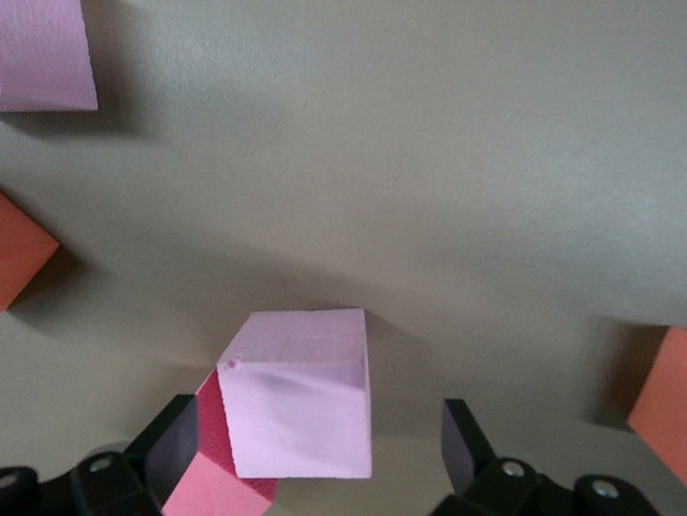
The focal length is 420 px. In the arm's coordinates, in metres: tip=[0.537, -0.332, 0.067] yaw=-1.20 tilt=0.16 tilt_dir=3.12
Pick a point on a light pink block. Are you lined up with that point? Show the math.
Light pink block: pixel (210, 489)
Going straight down, the gripper lands at: (324, 399)
Offset right in the picture ≈ -0.056 m
Offset up in the picture ≈ -0.050 m
Picture right, in the arm's axes = (cos(yaw), sin(yaw)) = (cos(-1.20), sin(-1.20)) = (0.362, -0.932)
Picture up, in the arm's axes = (-sin(yaw), cos(yaw)) = (0.932, 0.362)
Move = offset right * picture right + offset up * picture up = -0.056 * (0.362, -0.932) + (-0.050) * (0.932, 0.362) = (-0.067, 0.034) m
Goal = tip + move = (0.537, -0.332) + (-0.067, 0.034) = (0.470, -0.298) m
Distance to move = sqrt((-0.067)^2 + 0.034^2) = 0.075 m
Lined up (within 0.02 m)? 0.075 >= 0.02, so no
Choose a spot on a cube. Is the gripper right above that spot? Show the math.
Cube: pixel (657, 419)
Going straight down, the gripper lands at: (324, 399)
Offset right in the picture ≈ 0.170 m
Offset up in the picture ≈ -0.035 m
Picture right, in the arm's axes = (cos(yaw), sin(yaw)) = (cos(-1.20), sin(-1.20)) = (0.362, -0.932)
Picture up, in the arm's axes = (-sin(yaw), cos(yaw)) = (0.932, 0.362)
Move = offset right * picture right + offset up * picture up = 0.170 * (0.362, -0.932) + (-0.035) * (0.932, 0.362) = (0.029, -0.171) m
Goal = tip + move = (0.537, -0.332) + (0.029, -0.171) = (0.566, -0.503) m
Distance to move = sqrt(0.029^2 + (-0.171)^2) = 0.173 m
Lined up (within 0.02 m)? 0.173 >= 0.02, so no
